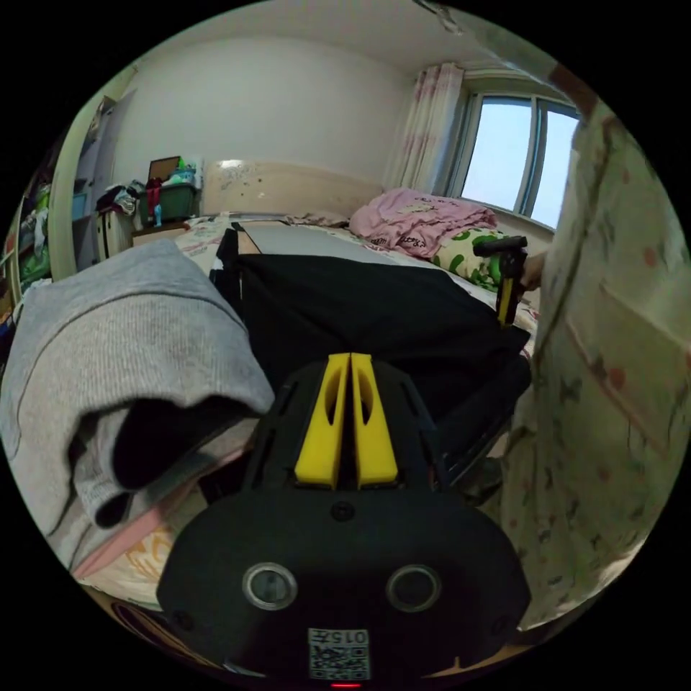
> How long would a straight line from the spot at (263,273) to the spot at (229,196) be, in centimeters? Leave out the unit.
304.3
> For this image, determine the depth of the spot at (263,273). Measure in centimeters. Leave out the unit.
40.2
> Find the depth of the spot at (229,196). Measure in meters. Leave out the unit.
2.057
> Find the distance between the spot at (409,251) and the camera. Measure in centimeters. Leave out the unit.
147.9
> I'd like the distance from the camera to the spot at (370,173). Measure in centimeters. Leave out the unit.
269.1
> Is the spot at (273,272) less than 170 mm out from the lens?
No.
